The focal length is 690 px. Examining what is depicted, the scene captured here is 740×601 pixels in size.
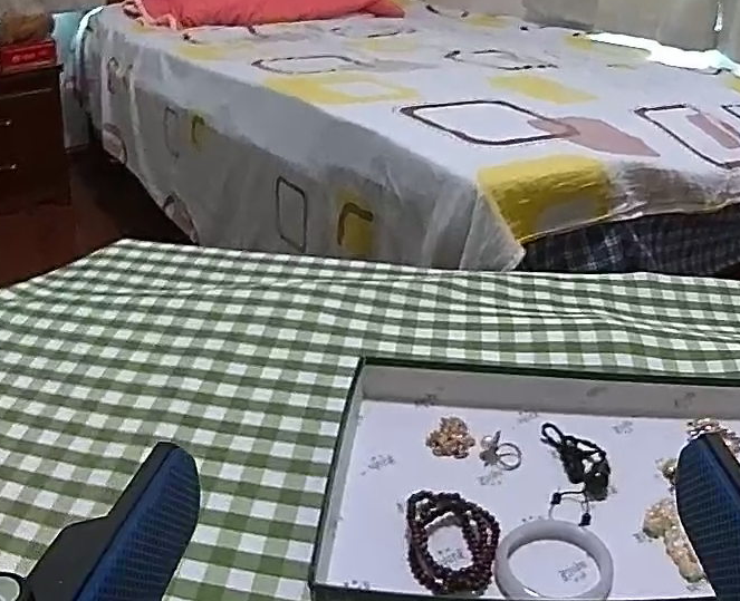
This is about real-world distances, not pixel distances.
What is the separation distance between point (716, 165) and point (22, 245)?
6.042 feet

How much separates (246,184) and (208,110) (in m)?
0.218

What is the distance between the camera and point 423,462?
0.454 m

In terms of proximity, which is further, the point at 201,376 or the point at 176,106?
the point at 176,106

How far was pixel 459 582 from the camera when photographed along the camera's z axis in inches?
13.97

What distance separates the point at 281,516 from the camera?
40.8 cm

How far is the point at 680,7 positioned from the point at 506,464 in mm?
1859

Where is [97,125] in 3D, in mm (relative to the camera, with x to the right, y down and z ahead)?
(-901, -558, 2067)

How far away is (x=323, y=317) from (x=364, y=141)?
0.377 metres

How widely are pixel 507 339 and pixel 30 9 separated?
224.0 centimetres

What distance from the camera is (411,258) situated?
2.860 feet

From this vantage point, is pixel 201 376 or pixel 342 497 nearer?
pixel 342 497

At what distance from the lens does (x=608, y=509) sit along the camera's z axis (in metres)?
0.411

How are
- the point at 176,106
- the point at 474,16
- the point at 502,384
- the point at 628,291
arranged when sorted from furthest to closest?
1. the point at 474,16
2. the point at 176,106
3. the point at 628,291
4. the point at 502,384

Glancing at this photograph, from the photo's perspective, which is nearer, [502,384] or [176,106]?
[502,384]

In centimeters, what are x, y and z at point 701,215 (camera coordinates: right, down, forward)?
(54.7, -13.8, 103.5)

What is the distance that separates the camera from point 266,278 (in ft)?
2.405

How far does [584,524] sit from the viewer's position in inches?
15.71

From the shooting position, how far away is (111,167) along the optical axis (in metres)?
2.420

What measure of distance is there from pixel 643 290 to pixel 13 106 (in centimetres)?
198.8

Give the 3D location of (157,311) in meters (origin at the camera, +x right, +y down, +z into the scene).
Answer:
(-0.198, 0.012, 0.619)

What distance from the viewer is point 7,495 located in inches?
15.84

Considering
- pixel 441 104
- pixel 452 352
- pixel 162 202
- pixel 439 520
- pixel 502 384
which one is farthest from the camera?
pixel 162 202
